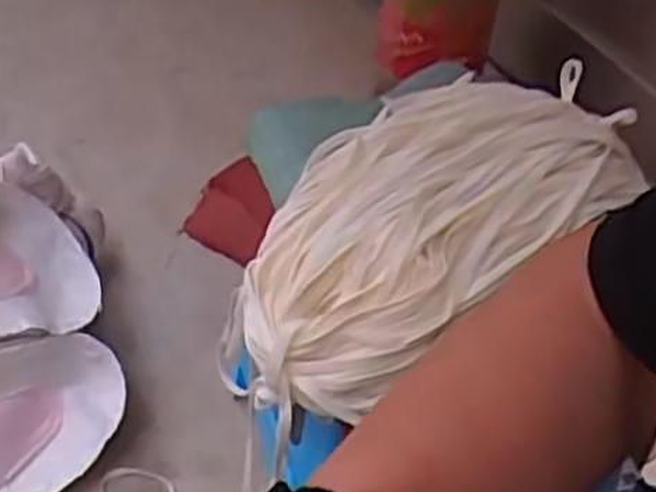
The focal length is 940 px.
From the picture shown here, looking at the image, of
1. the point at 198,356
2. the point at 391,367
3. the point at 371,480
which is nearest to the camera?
the point at 371,480

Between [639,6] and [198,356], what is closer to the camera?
[198,356]

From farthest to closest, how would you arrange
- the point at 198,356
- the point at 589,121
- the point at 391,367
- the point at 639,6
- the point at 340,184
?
the point at 639,6, the point at 198,356, the point at 589,121, the point at 340,184, the point at 391,367

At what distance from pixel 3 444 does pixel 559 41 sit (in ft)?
3.19

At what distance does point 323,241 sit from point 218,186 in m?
0.23

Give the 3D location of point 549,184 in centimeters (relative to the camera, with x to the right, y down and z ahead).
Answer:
(15.7, -4.3, 71.0)

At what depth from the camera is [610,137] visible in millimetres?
796

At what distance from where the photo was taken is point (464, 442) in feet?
1.09

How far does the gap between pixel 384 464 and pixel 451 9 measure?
1056 mm

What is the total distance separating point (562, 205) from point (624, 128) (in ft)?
0.48

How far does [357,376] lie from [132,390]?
0.43m

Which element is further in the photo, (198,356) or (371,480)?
(198,356)

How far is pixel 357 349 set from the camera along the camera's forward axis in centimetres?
62.4

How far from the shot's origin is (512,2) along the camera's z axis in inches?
51.68

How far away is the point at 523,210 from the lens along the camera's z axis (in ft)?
2.26

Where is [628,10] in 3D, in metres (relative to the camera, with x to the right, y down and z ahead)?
(0.354, -0.281, 1.204)

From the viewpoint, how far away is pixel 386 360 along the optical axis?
62.4 cm

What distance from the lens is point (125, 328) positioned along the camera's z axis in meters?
1.06

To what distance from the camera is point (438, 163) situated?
0.72 m

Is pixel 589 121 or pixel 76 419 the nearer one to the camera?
pixel 589 121

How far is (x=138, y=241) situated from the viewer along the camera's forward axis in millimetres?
1209

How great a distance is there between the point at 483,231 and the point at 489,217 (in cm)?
1.4

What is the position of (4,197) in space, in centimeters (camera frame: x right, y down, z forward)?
(-32.0, -4.9, 90.7)
